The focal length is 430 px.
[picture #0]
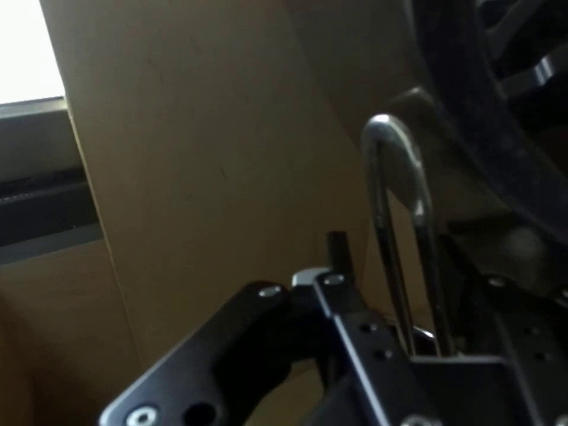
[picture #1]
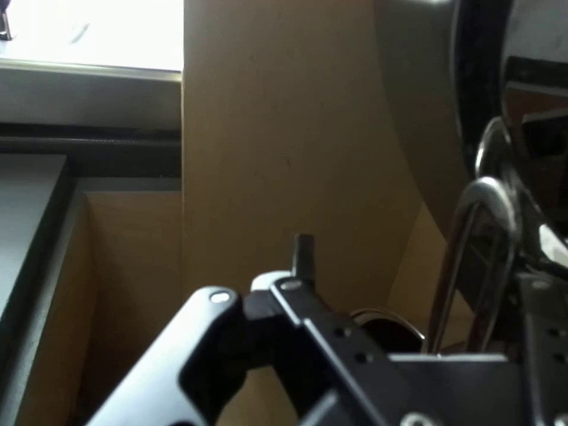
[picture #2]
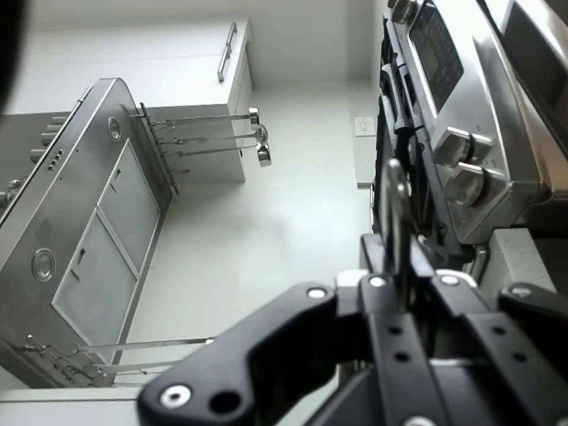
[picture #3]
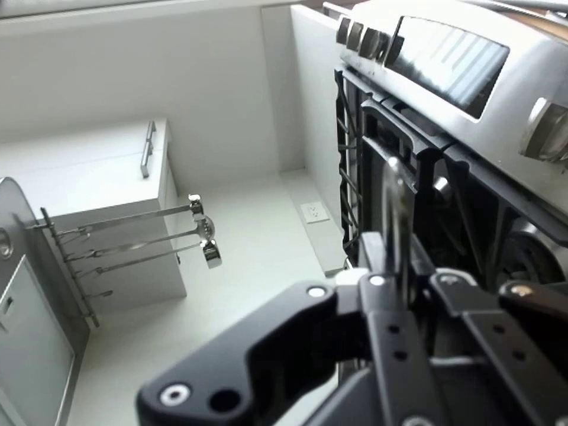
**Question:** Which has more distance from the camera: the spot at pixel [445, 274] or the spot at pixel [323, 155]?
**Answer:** The spot at pixel [323, 155]

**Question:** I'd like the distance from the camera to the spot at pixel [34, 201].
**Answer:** 1144 millimetres

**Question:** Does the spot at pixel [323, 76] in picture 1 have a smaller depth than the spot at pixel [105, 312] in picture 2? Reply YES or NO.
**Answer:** YES

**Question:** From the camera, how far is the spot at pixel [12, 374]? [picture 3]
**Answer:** 800 millimetres

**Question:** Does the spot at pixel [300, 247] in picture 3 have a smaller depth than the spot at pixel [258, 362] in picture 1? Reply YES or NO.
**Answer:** NO

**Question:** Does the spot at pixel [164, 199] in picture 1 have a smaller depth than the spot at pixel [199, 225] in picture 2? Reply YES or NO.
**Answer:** YES

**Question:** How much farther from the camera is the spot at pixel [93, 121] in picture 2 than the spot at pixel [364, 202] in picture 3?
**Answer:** 231 millimetres

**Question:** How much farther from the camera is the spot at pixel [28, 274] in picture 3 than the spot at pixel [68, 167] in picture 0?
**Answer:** 657 millimetres

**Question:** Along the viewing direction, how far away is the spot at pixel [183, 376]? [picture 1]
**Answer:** 89 millimetres

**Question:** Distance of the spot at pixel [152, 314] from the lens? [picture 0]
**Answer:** 297 millimetres

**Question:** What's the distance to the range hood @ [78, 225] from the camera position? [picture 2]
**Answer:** 989 millimetres

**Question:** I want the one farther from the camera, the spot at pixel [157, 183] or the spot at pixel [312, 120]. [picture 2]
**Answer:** The spot at pixel [312, 120]

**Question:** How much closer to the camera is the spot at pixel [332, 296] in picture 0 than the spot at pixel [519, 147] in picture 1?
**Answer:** 21 millimetres

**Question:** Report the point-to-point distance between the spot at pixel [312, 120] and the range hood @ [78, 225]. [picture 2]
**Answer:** 1074 millimetres

